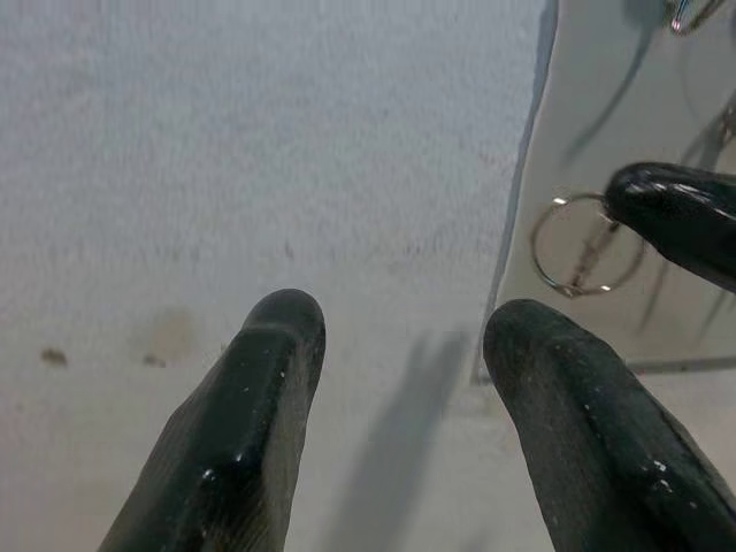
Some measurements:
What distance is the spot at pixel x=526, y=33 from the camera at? about 0.163m
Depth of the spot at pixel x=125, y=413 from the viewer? about 0.186m
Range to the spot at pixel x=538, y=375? about 0.079m
